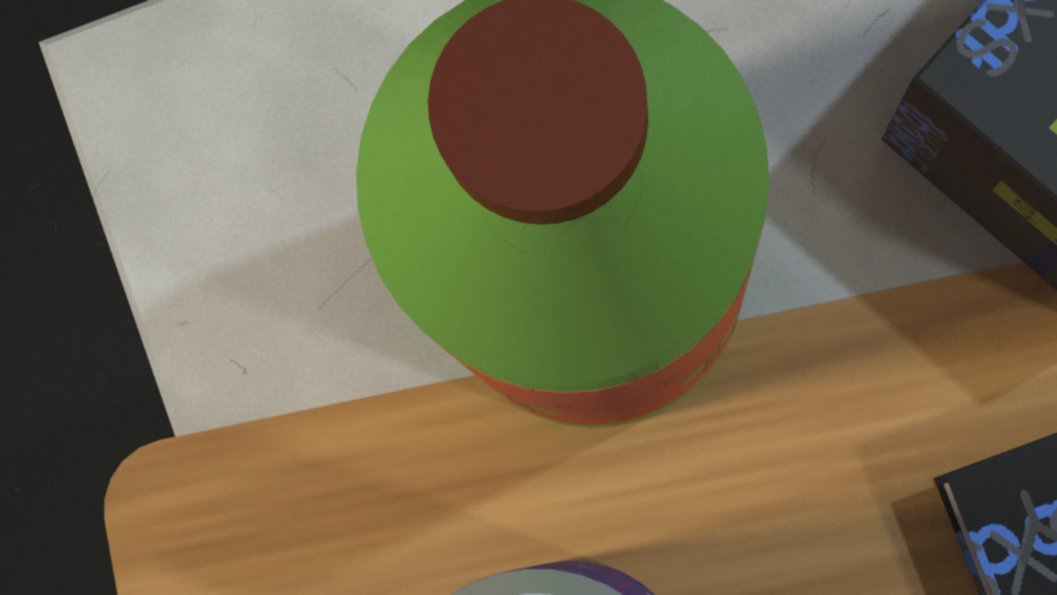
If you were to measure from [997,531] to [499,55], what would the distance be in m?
0.217

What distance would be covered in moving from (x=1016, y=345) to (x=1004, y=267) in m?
0.018

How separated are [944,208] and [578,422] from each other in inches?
3.92

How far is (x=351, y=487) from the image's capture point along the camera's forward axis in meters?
0.503

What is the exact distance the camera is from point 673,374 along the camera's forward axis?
0.408 metres

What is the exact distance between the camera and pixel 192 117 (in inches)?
20.31

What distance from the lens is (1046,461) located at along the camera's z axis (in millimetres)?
471

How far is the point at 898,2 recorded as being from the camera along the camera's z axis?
508mm

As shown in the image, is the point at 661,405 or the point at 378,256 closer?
the point at 378,256

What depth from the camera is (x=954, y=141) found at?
0.453m

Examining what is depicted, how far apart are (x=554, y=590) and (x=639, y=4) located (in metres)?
0.098

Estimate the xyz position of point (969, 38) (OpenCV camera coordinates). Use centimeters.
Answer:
(8.8, -5.1, 43.5)

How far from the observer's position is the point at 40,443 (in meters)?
1.352

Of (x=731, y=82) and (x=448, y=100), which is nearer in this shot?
(x=448, y=100)

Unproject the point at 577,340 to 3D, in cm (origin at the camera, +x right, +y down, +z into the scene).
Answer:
(0.8, 0.7, 34.7)

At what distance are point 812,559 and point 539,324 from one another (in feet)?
0.568

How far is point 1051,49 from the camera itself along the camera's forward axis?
1.424 ft

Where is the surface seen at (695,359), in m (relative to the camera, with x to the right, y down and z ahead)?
(0.031, 0.012, 0.412)

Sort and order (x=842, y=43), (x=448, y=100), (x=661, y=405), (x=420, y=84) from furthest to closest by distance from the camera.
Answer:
1. (x=842, y=43)
2. (x=661, y=405)
3. (x=420, y=84)
4. (x=448, y=100)

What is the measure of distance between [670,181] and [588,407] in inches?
3.96

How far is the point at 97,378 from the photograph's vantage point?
1.354 metres

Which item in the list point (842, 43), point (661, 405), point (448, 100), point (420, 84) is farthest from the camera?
point (842, 43)
